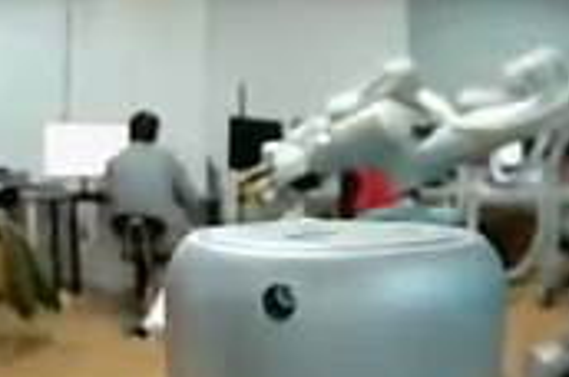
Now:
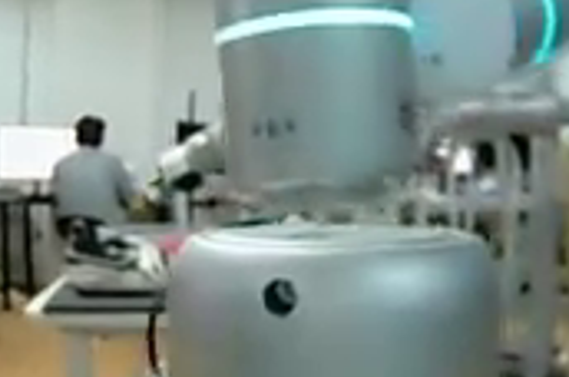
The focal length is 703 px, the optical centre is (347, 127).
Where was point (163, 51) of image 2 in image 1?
[208, 45]
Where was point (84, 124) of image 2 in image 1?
[138, 119]
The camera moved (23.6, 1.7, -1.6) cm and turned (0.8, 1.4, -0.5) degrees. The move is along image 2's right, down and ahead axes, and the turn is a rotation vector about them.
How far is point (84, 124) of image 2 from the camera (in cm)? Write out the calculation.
Match in image 1: (138, 119)
Lens distortion: too large to triangulate
Depth by eye ≈ 394.8 cm
